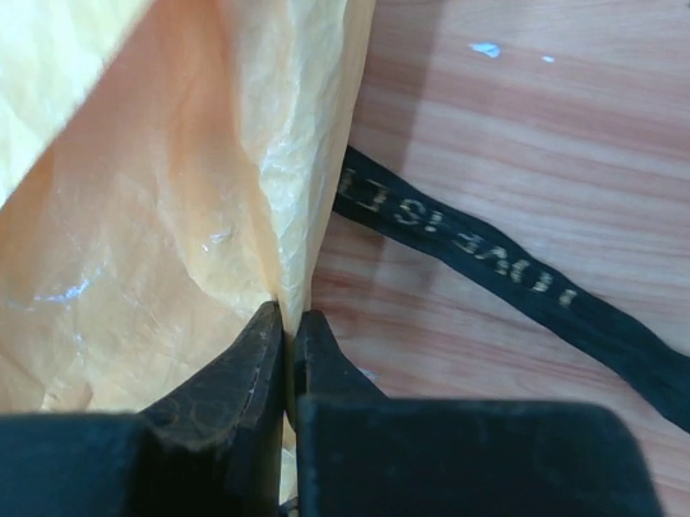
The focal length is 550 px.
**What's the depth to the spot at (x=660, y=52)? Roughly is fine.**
Roughly 14 cm.

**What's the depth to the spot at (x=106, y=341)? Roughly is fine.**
Roughly 16 cm.

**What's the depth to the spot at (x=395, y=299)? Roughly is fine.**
Roughly 15 cm.

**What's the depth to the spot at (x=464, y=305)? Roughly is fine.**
Roughly 15 cm.

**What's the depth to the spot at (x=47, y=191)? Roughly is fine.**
Roughly 16 cm.

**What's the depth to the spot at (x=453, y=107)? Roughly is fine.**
Roughly 15 cm.

